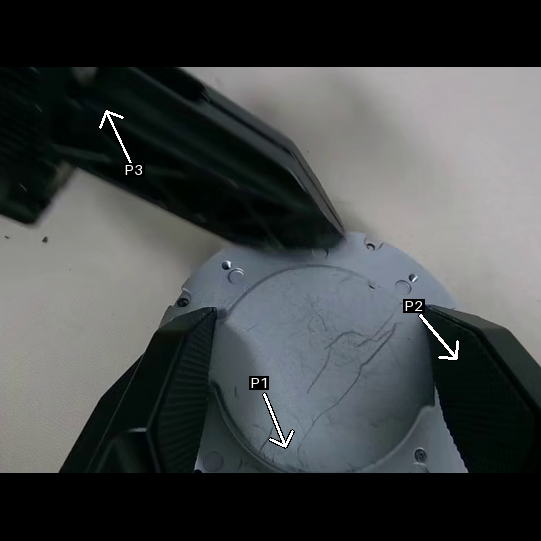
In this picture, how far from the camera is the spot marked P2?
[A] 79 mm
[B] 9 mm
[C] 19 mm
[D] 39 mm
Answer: A
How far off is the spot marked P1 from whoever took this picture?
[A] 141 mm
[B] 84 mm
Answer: B
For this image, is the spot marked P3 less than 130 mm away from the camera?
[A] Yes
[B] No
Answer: A
